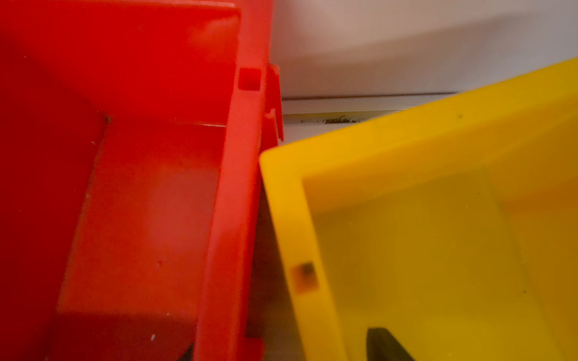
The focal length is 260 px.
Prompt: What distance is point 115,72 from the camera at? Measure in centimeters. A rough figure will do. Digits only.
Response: 13

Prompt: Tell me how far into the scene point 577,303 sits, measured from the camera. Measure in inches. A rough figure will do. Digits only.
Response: 5

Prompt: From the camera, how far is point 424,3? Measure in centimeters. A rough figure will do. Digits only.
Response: 11

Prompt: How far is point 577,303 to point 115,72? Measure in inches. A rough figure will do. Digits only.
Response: 10

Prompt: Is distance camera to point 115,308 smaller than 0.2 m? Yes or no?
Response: Yes.

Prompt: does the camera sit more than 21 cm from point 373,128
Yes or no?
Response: No.

